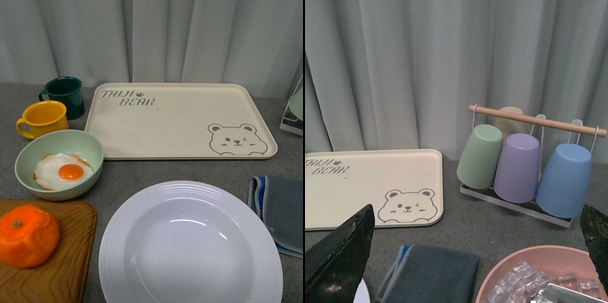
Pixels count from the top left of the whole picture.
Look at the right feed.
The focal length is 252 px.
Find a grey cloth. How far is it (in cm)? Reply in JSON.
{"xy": [429, 274], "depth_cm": 36.4}
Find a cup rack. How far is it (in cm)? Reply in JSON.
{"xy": [522, 117], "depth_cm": 47.6}
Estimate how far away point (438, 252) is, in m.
0.395
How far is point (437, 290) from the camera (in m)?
0.344
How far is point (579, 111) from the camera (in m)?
0.603
